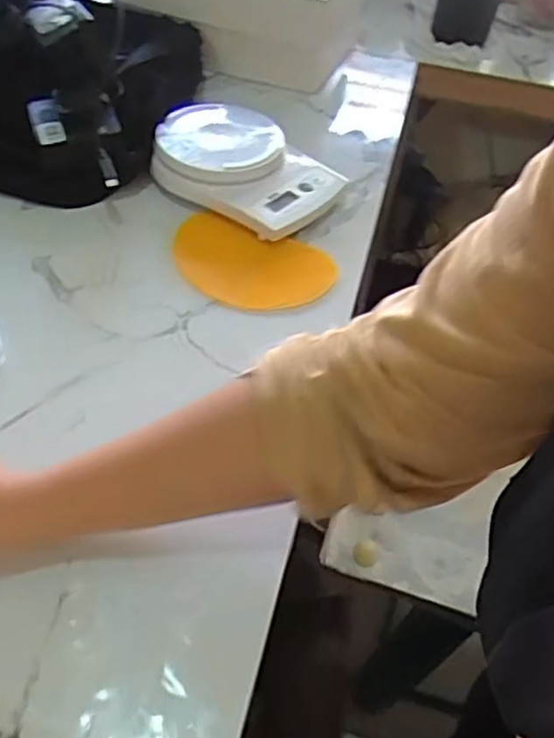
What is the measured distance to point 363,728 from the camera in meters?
1.153

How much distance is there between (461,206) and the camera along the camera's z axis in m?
1.267

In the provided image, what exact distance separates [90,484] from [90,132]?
0.387m

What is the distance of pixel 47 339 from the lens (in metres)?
0.539

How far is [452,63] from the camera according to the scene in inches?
36.40

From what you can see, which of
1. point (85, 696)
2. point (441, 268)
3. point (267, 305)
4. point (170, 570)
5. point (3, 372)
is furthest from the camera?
point (267, 305)

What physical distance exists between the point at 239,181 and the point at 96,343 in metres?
0.220

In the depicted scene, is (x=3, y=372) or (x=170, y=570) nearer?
(x=170, y=570)

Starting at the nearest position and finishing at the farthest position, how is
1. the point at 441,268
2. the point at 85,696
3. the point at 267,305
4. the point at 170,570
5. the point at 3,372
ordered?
the point at 441,268, the point at 85,696, the point at 170,570, the point at 3,372, the point at 267,305

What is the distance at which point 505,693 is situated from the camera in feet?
0.765

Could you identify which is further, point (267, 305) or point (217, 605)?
point (267, 305)

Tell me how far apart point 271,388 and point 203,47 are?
0.566m

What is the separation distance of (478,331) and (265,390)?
127 mm

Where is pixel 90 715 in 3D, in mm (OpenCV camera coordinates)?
(-105, 194, 382)

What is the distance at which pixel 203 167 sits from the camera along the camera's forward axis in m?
0.640

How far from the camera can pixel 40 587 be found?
0.419 metres

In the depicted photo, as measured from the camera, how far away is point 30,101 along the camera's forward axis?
63.9 cm

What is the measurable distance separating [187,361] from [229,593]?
0.618ft

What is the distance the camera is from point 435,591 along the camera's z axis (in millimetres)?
732

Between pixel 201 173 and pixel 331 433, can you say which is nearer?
pixel 331 433

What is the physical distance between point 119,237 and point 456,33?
593 mm

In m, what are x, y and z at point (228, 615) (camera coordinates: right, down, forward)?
(-0.031, 0.152, 0.423)

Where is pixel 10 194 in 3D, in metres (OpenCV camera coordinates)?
(-0.263, -0.172, 0.652)
